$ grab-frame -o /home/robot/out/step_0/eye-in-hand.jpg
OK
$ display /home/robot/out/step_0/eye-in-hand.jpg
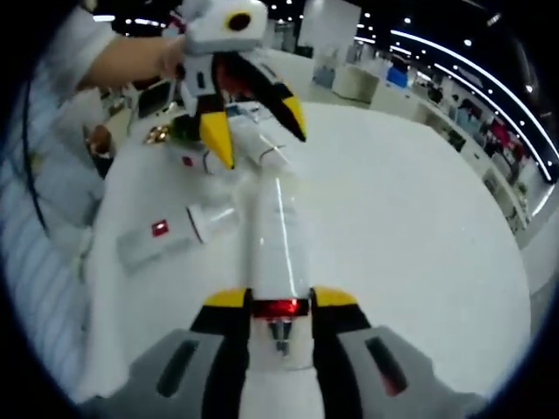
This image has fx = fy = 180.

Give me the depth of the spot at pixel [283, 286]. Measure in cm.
11.0 cm

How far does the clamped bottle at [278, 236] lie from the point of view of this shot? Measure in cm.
13.3 cm

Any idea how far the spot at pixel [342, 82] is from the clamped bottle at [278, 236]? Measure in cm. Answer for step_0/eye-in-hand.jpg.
364.0 cm

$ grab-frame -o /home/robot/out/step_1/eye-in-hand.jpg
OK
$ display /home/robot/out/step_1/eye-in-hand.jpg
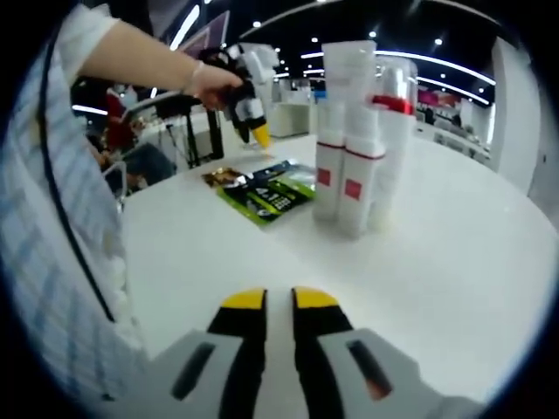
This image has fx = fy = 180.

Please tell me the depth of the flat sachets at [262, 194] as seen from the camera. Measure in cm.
23.7 cm

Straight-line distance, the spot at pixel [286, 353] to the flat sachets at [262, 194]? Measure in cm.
18.7 cm

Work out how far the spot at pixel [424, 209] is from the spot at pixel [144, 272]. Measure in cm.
35.2 cm

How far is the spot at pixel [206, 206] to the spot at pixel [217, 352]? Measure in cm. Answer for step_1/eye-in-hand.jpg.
20.1 cm

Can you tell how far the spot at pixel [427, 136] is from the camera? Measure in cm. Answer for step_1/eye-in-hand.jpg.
144.9 cm

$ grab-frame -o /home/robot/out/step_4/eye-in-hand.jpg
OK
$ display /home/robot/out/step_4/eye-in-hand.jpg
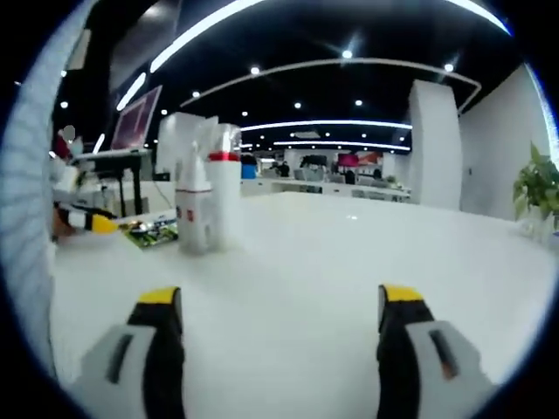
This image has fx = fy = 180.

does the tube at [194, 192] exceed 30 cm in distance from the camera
No

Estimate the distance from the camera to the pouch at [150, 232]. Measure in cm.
26.7 cm

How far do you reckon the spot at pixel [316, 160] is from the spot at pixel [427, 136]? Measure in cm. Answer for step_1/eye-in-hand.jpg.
221.9 cm

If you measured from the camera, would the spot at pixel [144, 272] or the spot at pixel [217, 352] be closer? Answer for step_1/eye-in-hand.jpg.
The spot at pixel [217, 352]

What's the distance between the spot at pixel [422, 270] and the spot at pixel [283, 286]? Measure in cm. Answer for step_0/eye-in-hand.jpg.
18.2 cm

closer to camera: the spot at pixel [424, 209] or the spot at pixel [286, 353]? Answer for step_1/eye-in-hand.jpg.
The spot at pixel [286, 353]

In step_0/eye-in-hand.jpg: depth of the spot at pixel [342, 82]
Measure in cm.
266.0 cm

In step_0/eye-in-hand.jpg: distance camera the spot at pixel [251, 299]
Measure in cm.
10.5 cm

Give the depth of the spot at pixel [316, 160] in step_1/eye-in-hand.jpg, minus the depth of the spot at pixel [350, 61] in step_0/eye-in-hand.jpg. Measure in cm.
-230.6 cm

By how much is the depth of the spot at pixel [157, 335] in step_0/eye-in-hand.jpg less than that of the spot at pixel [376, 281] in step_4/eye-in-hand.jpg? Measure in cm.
7.7 cm

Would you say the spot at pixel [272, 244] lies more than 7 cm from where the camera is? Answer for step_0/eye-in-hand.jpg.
Yes

